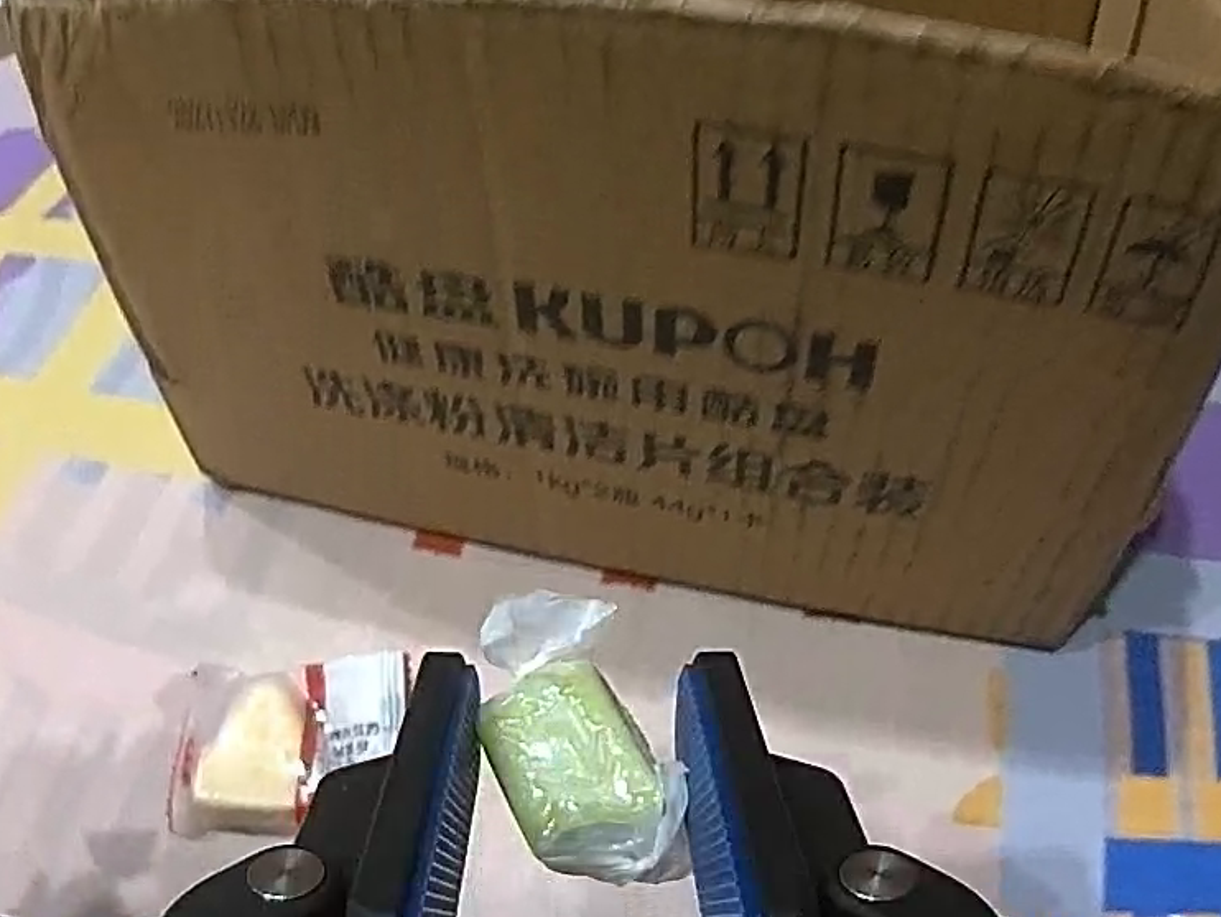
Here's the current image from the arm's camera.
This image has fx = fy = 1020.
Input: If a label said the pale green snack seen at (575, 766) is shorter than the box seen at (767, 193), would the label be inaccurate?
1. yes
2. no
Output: 2.
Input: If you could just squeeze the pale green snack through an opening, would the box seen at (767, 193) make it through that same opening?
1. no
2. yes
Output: 1.
